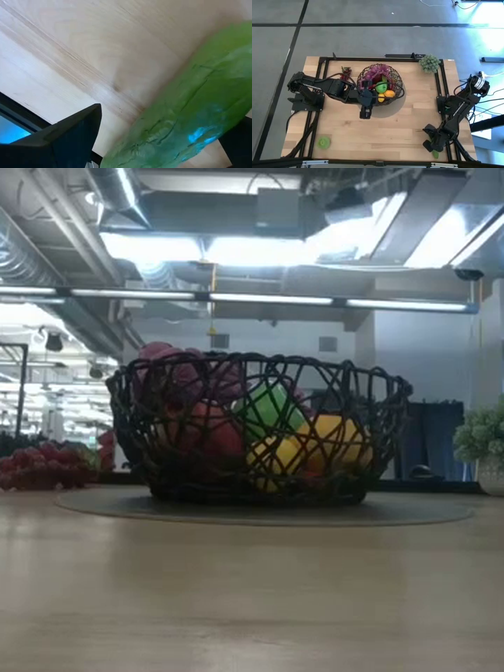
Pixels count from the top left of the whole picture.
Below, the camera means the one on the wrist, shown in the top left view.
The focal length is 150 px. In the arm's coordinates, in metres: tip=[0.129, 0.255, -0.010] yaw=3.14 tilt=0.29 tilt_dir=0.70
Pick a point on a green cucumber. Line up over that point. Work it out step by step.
Green cucumber: at (199, 97)
Spot straight below the gripper: (158, 108)
Error right in the image ≈ 0.021 m
Error up in the image ≈ 0.031 m
Image right, in the arm's axes = (cos(yaw), sin(yaw)) = (cos(3.14), sin(3.14)) = (-1.000, 0.002)
Image up, in the arm's axes = (-sin(yaw), cos(yaw)) = (-0.002, -1.000)
Move = error right × image right + error up × image up = 0.021 × (-1.000, 0.002) + 0.031 × (-0.002, -1.000) = (-0.021, -0.031) m
Target = tip + move = (0.129, 0.255) + (-0.021, -0.031) = (0.108, 0.224) m
Length of the move = √((-0.021)² + (-0.031)²) = 0.037 m
Already lined up (within 0.02 m)? 0.037 ≥ 0.02, so no
